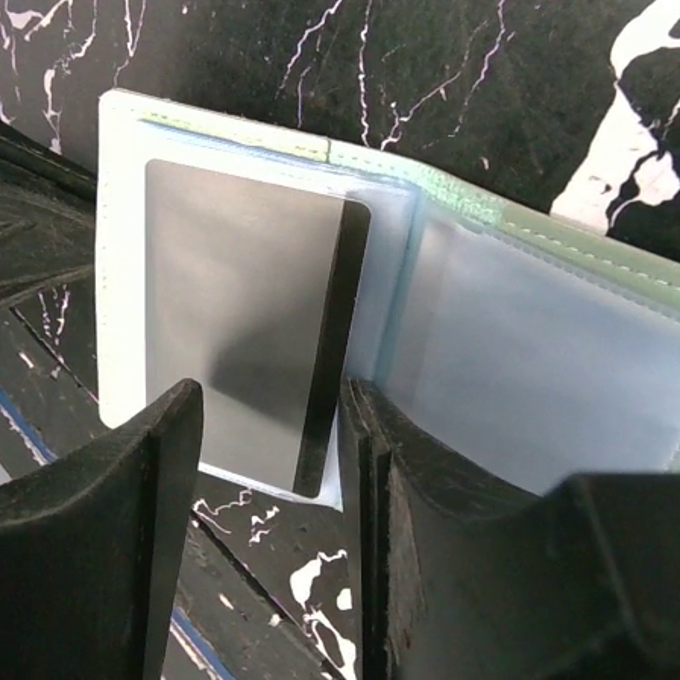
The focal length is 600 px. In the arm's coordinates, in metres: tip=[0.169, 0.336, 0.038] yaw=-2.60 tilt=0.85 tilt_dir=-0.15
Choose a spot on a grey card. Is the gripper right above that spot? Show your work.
Grey card: pixel (248, 317)
Spot straight below the gripper: (274, 385)
Offset right in the picture ≈ -0.007 m
Offset up in the picture ≈ 0.017 m
Picture right, in the arm's axes = (cos(yaw), sin(yaw)) = (cos(-2.60), sin(-2.60)) = (-0.857, -0.516)
Picture up, in the arm's axes = (-sin(yaw), cos(yaw)) = (0.516, -0.857)
Move = offset right × picture right + offset up × picture up = -0.007 × (-0.857, -0.516) + 0.017 × (0.516, -0.857) = (0.015, -0.011) m
New position = tip + move = (0.169, 0.336) + (0.015, -0.011) = (0.184, 0.325) m
Length of the move = √(0.015² + (-0.011)²) = 0.019 m
Lined up (within 0.02 m)? 0.019 < 0.02, so yes
